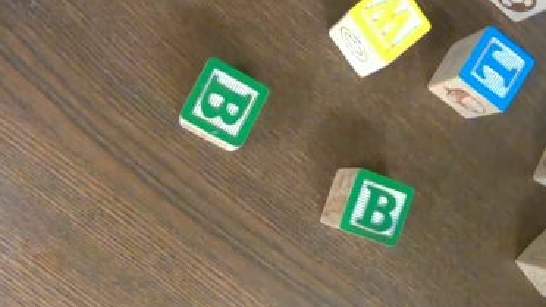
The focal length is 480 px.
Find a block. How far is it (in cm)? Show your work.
Location: (382, 25)
Endpoints: (346, 56), (413, 1)
Apparent span = sqrt((413 - 346)^2 + (56 - 1)^2) = 87 px
Real span: about 3.9 cm
Distance = focal length * real span / apparent span = 480 * 3.9 / 87 = 21.5 cm
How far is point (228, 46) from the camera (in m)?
0.234
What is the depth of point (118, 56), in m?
0.225
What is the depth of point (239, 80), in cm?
20.8
